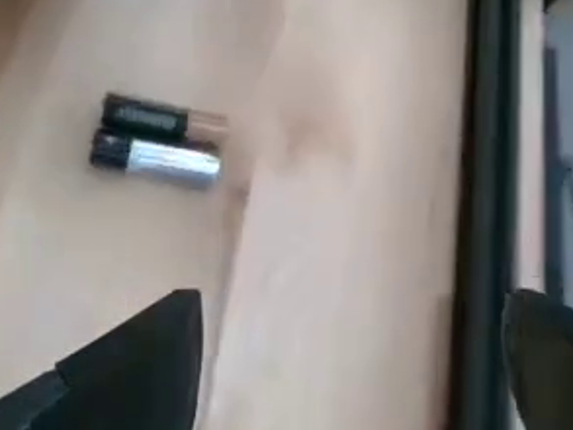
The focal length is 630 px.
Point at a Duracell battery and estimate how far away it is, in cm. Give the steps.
Position in the image: (139, 118)
Edge pixels: (101, 110), (226, 135)
Span in pixels = √((226 − 101)² + (135 − 110)²) = 127 px
Physical span ≈ 4.9 cm
Distance = focal length × physical span ÷ span in pixels = 630 × 4.9 ÷ 127 = 24.3 cm
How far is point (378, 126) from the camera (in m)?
0.289
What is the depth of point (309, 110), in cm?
28.1
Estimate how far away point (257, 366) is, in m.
0.239
